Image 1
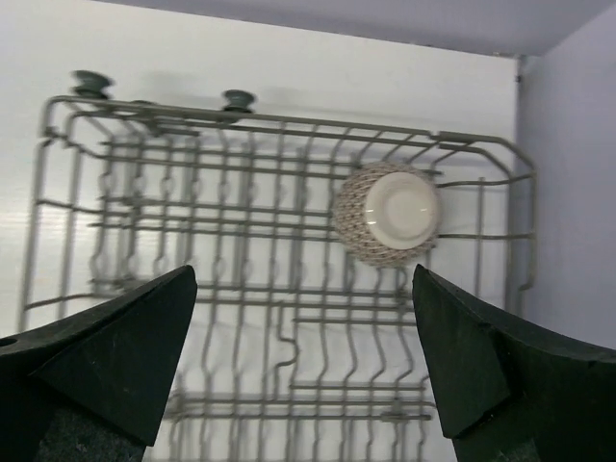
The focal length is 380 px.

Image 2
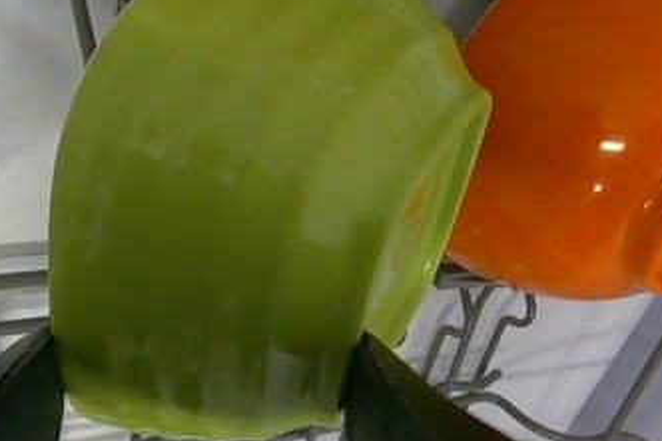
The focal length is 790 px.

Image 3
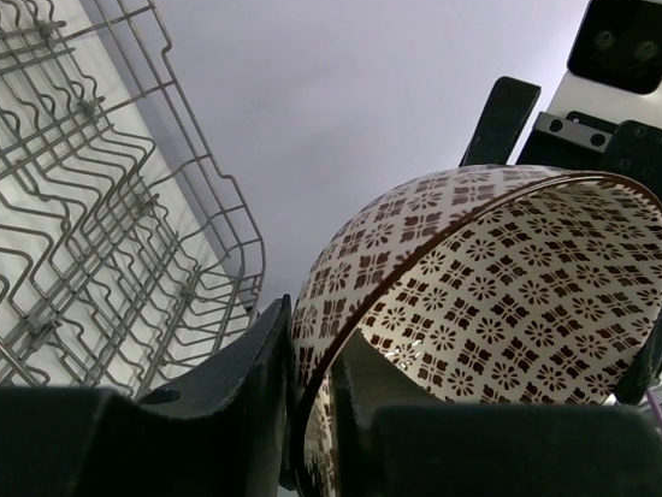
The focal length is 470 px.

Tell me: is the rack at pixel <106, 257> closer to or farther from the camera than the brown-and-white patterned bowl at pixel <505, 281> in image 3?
farther

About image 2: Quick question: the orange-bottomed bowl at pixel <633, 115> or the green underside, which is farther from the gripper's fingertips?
orange-bottomed bowl

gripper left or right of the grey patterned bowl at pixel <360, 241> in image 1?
left

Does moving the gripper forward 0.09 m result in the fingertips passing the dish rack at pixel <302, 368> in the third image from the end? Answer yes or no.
yes

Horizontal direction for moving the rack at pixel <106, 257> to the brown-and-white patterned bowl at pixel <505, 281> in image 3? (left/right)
right

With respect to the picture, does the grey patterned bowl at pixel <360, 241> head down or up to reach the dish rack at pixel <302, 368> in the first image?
down

